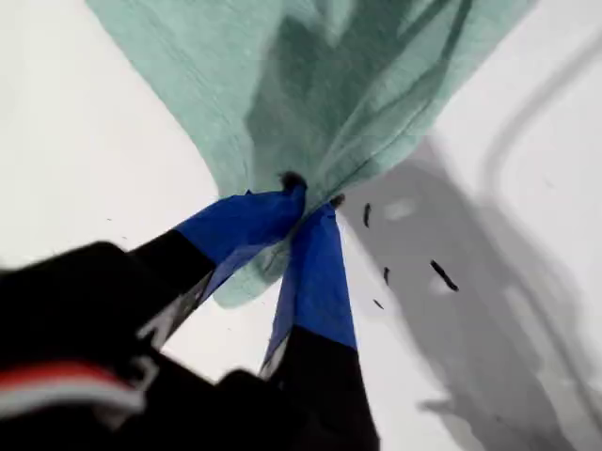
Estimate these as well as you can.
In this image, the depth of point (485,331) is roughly 200 millimeters.
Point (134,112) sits 236 millimeters from the camera.
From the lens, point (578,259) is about 165 millimeters away.
